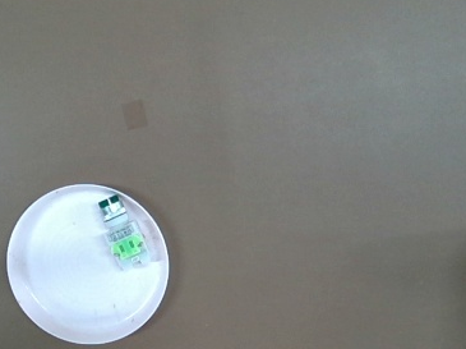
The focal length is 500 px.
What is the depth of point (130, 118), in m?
0.56
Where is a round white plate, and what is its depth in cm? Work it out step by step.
Position in the image: (70, 286)
Opposite edges: (7, 263), (167, 263)
Span in pixels = 167 − 7 = 160 px
Real span ≈ 18.5 cm
Distance from the camera = focal length × real span ÷ span in pixels = 500 × 18.5 ÷ 160 = 57.8 cm
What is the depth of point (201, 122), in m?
0.55
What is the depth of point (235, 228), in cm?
56.8
